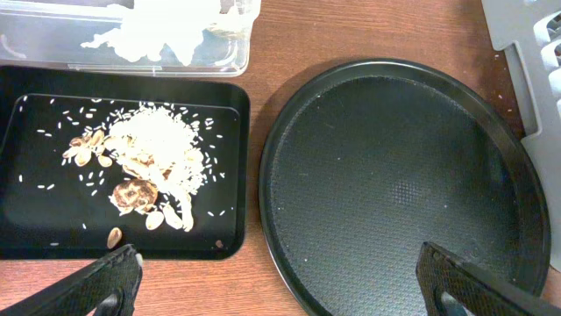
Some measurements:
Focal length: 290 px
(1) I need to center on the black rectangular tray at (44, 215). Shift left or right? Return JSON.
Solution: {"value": "left"}
